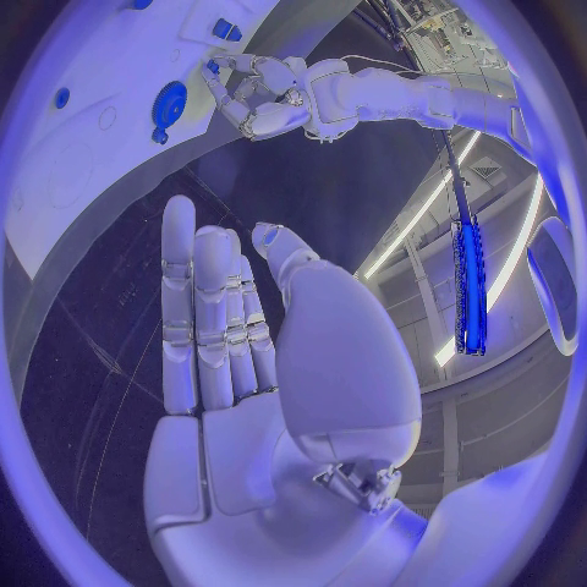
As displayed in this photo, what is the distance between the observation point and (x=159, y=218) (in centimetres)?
60.0

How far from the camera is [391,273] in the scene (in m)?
2.504

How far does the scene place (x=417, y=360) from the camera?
1.936 meters

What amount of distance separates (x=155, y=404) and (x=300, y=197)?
1.065 m

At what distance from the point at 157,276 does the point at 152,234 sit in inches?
6.31

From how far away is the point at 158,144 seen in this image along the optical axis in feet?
0.578

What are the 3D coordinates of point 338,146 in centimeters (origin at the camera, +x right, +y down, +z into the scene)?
(25.3, -58.2, 67.4)

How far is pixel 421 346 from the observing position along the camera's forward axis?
6.326ft

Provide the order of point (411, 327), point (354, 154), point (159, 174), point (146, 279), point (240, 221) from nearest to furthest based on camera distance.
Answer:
point (159, 174) → point (146, 279) → point (354, 154) → point (240, 221) → point (411, 327)

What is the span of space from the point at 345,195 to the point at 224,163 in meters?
0.663

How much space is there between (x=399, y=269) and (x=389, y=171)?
2.119 m

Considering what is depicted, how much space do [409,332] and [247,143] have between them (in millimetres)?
2767

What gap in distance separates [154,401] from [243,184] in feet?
3.054

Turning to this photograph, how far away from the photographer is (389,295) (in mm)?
2464

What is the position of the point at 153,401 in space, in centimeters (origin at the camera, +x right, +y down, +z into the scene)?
(-56.2, 37.0, 49.7)

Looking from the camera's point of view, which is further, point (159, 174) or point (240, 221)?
point (240, 221)

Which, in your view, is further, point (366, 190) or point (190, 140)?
point (366, 190)

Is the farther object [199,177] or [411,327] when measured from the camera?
[411,327]

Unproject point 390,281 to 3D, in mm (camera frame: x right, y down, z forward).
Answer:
(1773, -140, 2494)

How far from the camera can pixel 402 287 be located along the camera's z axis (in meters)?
2.272

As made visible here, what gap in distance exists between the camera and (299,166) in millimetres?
738

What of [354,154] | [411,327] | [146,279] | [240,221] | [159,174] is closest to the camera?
[159,174]

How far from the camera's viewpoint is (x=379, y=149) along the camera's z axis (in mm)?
675
